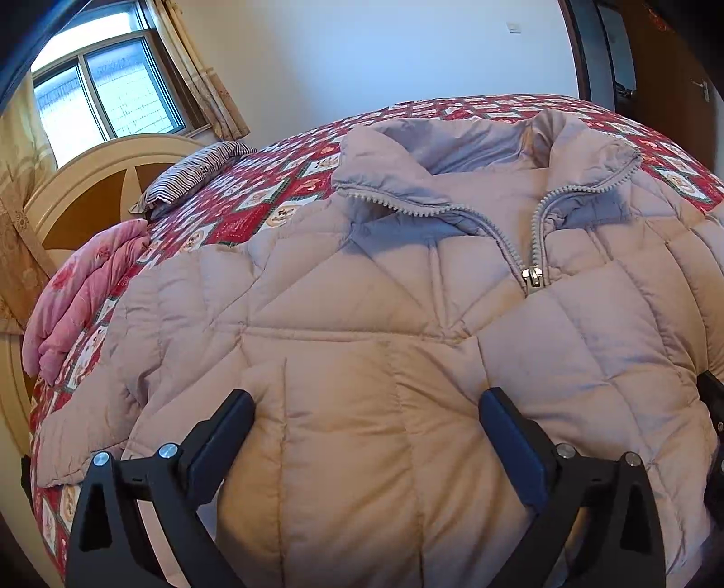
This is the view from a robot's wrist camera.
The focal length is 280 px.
1. How far back from the lens is the quilted jacket located at [362, 317] in centimetres?
12.7
2. Tell me if the striped pillow located at [195, 172] is farther away than the red patterned bedspread located at [254, 213]. (Y/N)
Y
3. How far is pixel [235, 116] beyond pixel [587, 409] as seen from the camera in centimetres?
128.8
4. Distance from camera to pixel [196, 350]: does it exceed 20 centimetres? (Y/N)
N
5. Tell me the distance between the camera and pixel [587, 412]. Use centimetres.
6.5
6. Out of pixel [350, 207] and pixel [507, 105], which one is the farther away?
pixel [507, 105]
7. What is the depth value of pixel [457, 160] in centimetres?
22.3
